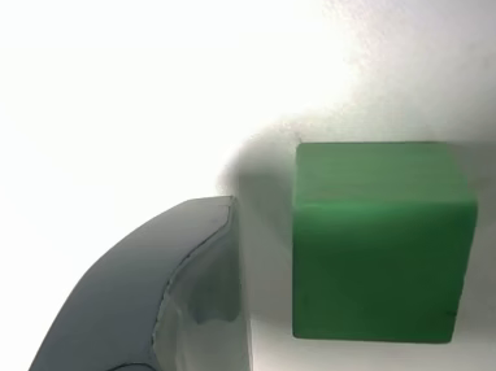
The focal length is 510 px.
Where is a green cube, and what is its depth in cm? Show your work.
Pixel: (384, 212)
Endpoints: (293, 241), (470, 243)
Apparent size = sqrt((470 - 293)^2 + (243 - 241)^2) = 177 px
Real size: about 3.7 cm
Distance = focal length * real size / apparent size = 510 * 3.7 / 177 = 10.7 cm
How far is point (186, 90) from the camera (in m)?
0.142
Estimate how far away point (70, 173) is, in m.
0.161
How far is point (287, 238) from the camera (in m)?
0.163
